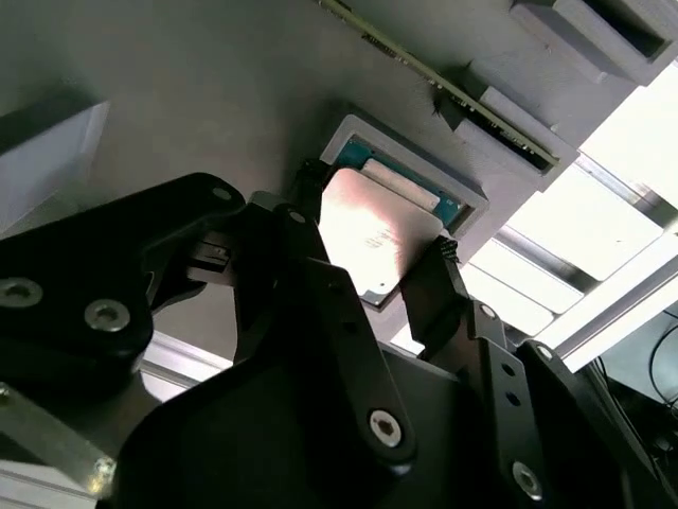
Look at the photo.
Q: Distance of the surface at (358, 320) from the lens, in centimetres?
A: Approximately 8.3 cm.
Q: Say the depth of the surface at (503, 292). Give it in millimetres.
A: Approximately 187 mm.
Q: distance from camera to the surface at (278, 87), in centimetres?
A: Approximately 13.3 cm.
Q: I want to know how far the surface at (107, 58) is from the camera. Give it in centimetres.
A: Approximately 13.0 cm.
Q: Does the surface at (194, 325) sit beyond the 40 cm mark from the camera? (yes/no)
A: No.
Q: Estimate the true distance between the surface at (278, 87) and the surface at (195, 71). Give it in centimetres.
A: Approximately 2.6 cm.
